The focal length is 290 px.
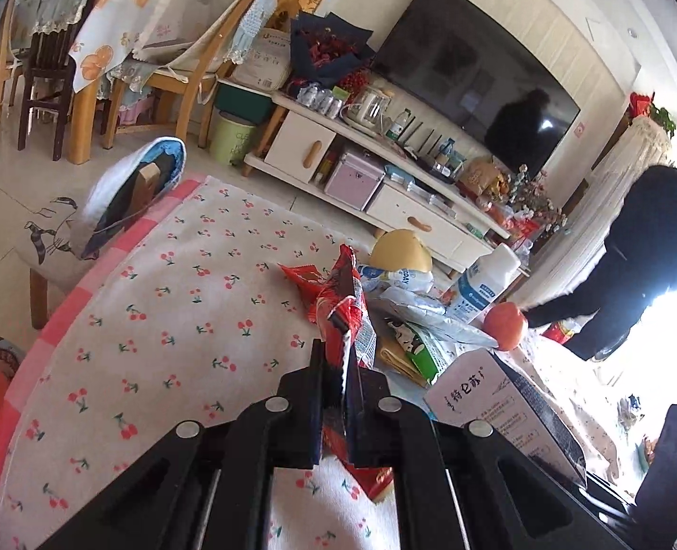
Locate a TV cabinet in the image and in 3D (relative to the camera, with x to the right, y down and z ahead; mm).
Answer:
[386,186], at (228, -422, 1343)

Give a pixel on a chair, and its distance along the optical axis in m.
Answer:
(100, 211), 0.247 m

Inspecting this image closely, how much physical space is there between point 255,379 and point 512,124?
182.9 cm

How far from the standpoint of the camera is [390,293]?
27.9cm

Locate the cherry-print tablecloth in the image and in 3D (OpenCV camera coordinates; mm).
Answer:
(172, 306), at (-130, 25, 201)

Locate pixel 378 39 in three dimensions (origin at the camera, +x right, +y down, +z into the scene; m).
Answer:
(0.211, -1.209, 1.128)

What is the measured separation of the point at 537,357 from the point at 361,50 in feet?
4.76

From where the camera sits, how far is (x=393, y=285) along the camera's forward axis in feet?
0.93

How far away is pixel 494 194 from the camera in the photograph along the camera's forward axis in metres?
1.50

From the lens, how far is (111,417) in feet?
0.39

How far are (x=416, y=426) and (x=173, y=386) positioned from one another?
0.16 m

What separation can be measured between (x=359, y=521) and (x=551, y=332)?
91.77 inches

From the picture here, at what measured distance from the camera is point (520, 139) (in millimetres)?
1365

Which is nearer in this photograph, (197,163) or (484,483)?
(484,483)

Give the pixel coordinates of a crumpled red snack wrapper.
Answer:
(346, 315)

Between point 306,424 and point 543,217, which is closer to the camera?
point 306,424

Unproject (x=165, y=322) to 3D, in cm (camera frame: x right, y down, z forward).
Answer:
(-12.9, 3.6, 18.8)

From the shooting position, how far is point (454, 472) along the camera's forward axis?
64 mm

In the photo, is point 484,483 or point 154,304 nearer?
point 484,483

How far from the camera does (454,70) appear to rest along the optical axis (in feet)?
3.85

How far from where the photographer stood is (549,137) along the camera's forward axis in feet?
4.33
